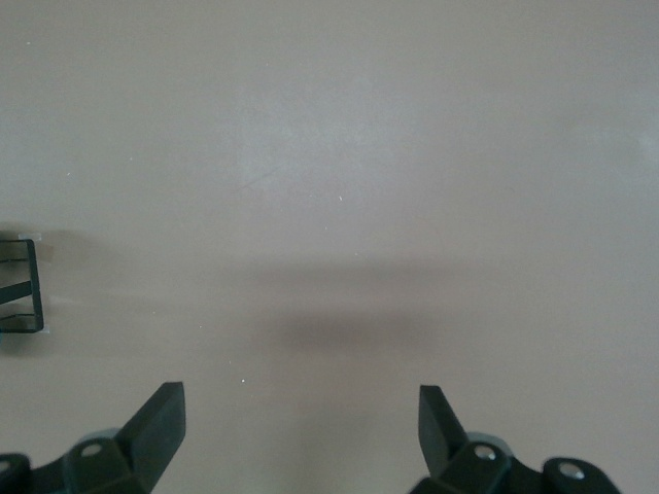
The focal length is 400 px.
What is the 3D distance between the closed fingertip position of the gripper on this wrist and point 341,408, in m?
0.455

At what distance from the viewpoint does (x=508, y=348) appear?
574 mm

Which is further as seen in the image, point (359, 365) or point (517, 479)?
point (359, 365)

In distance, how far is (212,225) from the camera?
21.50 inches

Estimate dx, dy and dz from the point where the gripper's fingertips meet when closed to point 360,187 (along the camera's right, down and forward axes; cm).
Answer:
(5.0, -14.2, 37.8)

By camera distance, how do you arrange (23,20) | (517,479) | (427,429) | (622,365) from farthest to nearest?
(622,365), (23,20), (427,429), (517,479)

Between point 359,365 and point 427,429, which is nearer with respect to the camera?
point 427,429

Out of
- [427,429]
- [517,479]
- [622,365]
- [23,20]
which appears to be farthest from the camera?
[622,365]

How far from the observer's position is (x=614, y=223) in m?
0.551

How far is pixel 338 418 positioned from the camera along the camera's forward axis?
586 millimetres

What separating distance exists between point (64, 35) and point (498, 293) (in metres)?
0.677

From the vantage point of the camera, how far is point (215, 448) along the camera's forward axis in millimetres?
591

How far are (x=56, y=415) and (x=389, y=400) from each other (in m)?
0.491

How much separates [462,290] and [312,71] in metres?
0.362

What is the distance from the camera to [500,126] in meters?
0.532

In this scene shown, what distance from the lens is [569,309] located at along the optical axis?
0.567m

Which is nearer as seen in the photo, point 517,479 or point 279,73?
point 517,479

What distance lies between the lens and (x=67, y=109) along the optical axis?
1.718 ft

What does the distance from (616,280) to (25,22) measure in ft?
2.847

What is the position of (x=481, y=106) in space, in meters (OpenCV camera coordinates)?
(0.199, -0.190, 0.529)

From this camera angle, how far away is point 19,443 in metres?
0.586

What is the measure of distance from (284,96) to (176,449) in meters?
0.468

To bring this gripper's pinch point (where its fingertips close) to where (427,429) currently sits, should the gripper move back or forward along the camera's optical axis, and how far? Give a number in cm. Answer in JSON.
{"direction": "back", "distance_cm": 2.7}

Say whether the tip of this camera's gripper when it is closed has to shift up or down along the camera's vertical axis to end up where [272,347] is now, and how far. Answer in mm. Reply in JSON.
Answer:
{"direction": "down", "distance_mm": 82}

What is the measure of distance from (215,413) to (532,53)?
666 millimetres

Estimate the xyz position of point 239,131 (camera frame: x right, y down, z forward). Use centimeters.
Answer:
(-12.3, -15.7, 53.0)

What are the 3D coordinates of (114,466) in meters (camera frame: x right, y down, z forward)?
(-0.055, 0.055, 0.099)
